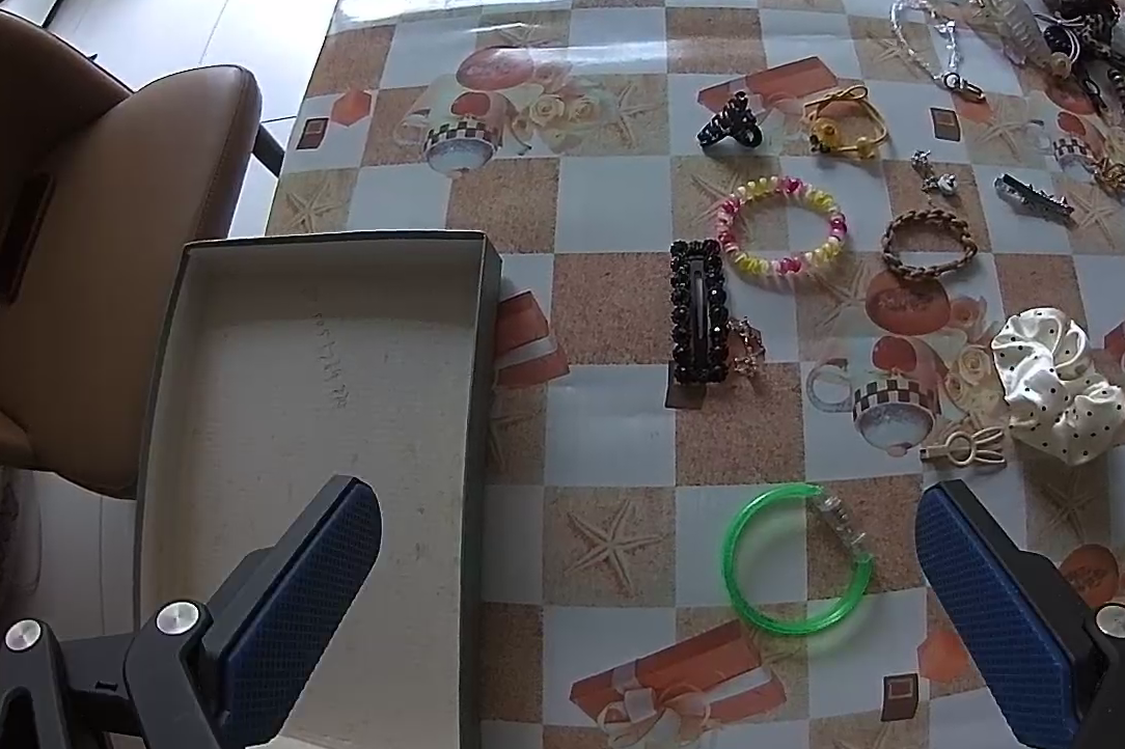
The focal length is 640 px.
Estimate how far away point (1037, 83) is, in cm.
39.3
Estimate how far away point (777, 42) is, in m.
0.402
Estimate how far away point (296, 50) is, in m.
1.134
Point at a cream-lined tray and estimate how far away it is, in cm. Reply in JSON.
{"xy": [311, 359], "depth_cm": 32.3}
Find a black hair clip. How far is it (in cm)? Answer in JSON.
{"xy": [697, 266], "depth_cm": 34.3}
